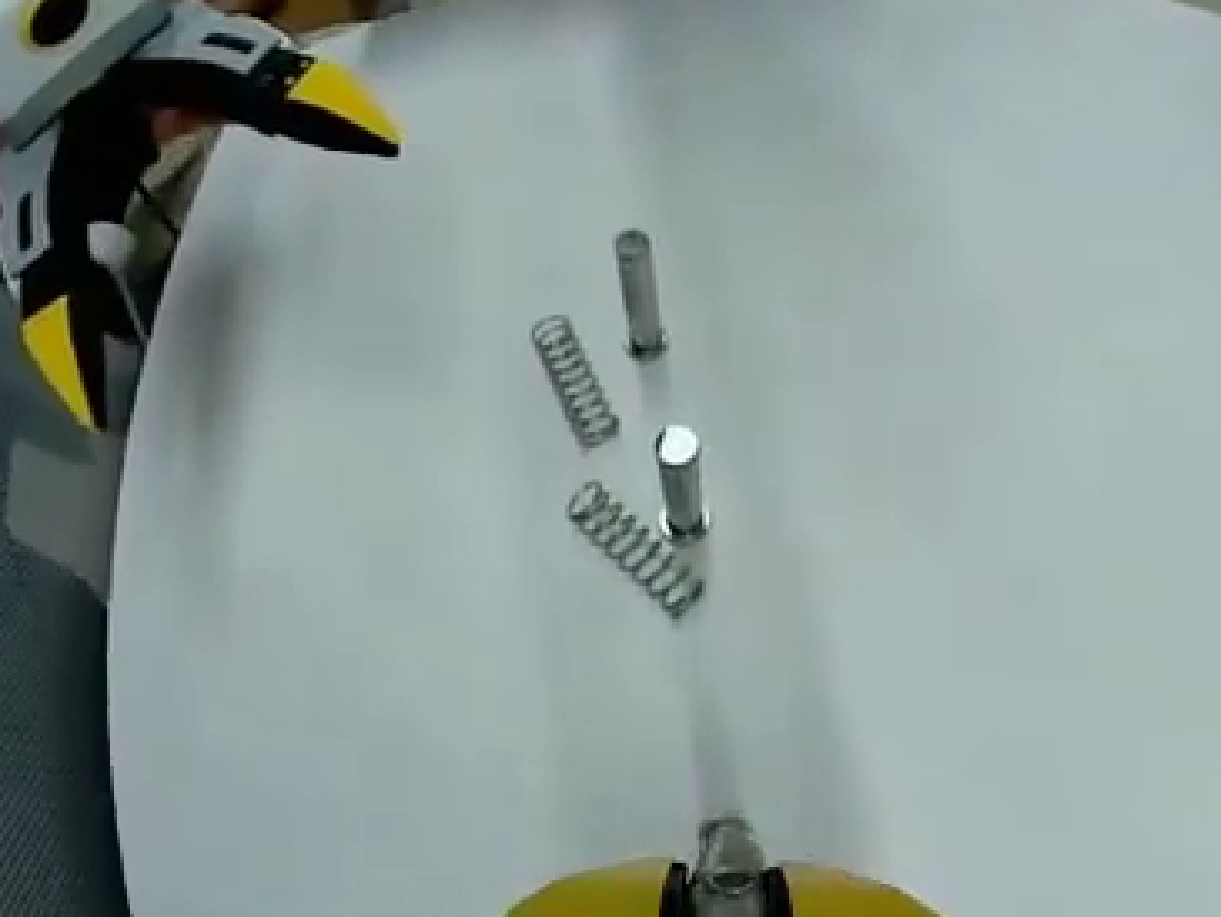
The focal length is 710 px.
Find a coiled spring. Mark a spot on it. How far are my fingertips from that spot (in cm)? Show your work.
Where the fingertips would meet: pixel (733, 884), depth ≈ 12.5 cm
Coiled spring: pixel (600, 513), depth ≈ 24.1 cm
Ahead = object depth - fingertip depth = 24.1 - 12.5 = 11.6 cm
Right of the fingertips ≈ -4.2 cm
Down from the fingertips ≈ -7.8 cm
Straight-line distance = √(ahead² + right² + down²) = √(11.6² + (-4.2)² + (-7.8)²) = 14.6 cm
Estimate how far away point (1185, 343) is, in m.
0.27
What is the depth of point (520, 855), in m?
0.21
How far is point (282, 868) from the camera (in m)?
0.20
